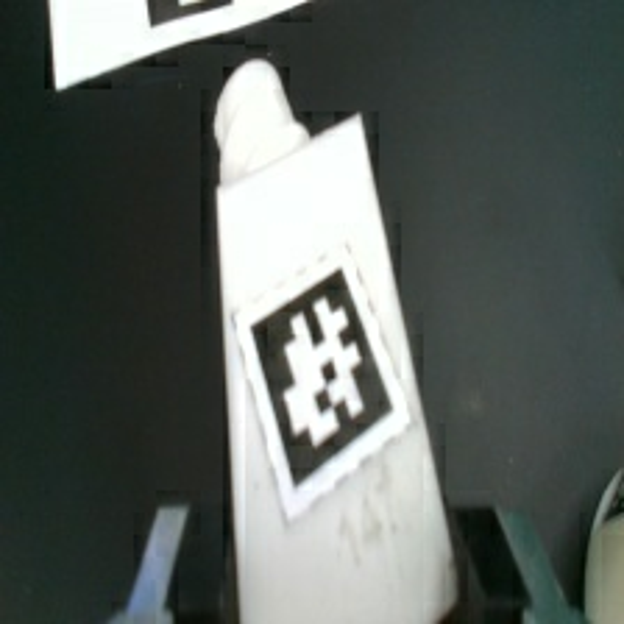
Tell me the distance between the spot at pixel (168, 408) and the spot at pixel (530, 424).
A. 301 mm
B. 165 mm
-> B. 165 mm
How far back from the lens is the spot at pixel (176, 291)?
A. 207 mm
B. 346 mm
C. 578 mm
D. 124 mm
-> A. 207 mm
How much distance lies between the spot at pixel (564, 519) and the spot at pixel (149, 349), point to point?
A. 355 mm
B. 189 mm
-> B. 189 mm
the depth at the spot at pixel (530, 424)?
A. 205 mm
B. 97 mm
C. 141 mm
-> A. 205 mm
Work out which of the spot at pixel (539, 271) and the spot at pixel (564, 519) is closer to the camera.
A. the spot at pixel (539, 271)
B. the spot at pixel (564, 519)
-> B. the spot at pixel (564, 519)
